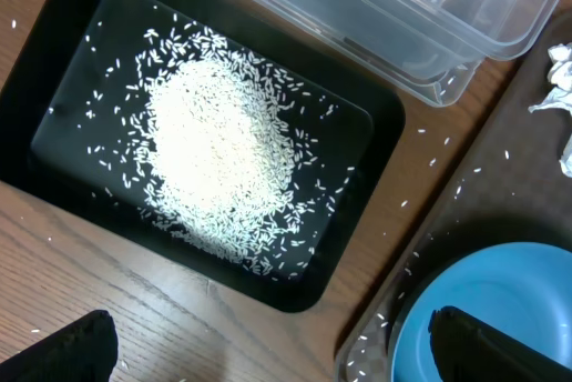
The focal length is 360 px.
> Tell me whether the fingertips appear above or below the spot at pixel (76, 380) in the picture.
Above.
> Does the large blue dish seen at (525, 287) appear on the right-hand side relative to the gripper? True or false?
True.
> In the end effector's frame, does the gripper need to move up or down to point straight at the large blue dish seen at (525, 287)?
Down.
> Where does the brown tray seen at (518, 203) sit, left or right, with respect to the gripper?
Right.
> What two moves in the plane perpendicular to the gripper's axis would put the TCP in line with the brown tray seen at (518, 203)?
Right by 22.2 centimeters, down by 7.1 centimeters.
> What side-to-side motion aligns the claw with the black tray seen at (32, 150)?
Left by 19.1 centimeters.
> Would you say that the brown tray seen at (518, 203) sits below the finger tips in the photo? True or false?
False.
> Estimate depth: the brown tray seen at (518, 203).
31.9 centimeters.
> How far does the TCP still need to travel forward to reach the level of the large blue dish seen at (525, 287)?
18.0 centimeters.
